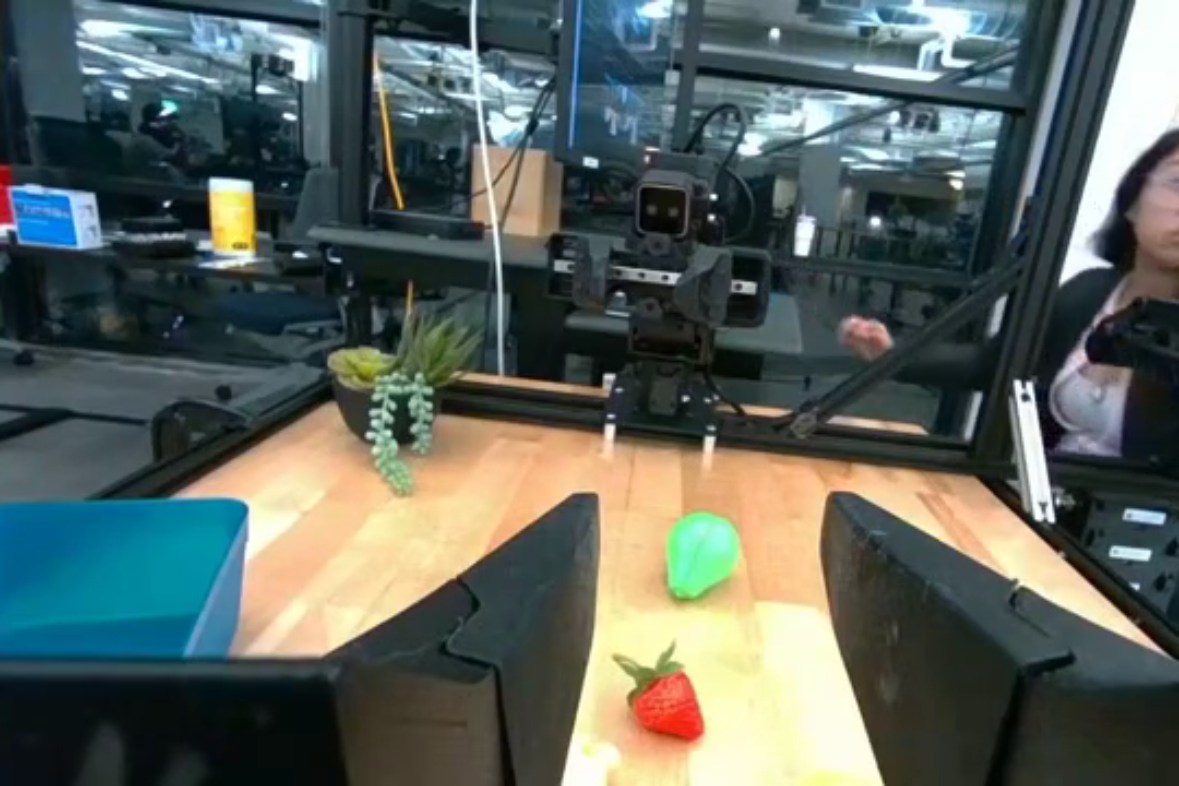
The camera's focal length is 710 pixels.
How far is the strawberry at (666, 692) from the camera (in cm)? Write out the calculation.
Actual size ≈ 3.0 cm
Edges: (632, 704), (690, 685)
Size in pixels = √((690 - 632)² + (704 - 685)²) = 61 px
Depth = focal length × actual size / size in pixels = 710 × 3.0 / 61 = 34.9 cm
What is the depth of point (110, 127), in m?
3.072
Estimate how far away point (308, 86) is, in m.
3.122
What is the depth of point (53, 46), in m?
2.951
